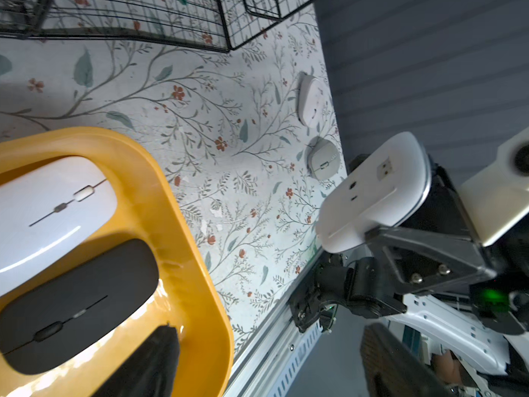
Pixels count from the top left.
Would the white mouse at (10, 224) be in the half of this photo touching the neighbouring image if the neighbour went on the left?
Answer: yes
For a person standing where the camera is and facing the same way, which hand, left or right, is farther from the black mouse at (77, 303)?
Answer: right
